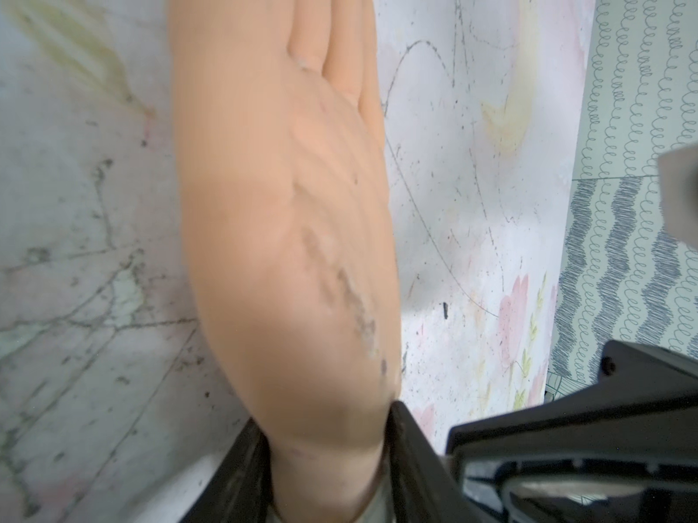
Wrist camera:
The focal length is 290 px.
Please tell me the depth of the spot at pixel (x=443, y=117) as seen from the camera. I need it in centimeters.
Roughly 17.4 centimeters.
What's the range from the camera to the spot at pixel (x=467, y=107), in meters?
The depth is 0.195 meters.
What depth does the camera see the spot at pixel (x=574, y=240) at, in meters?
Its depth is about 0.584 meters.
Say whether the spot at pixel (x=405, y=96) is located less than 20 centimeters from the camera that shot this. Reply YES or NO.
YES.
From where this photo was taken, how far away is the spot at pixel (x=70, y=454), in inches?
Its depth is about 2.6 inches.
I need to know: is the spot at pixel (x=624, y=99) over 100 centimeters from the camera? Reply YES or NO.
NO.
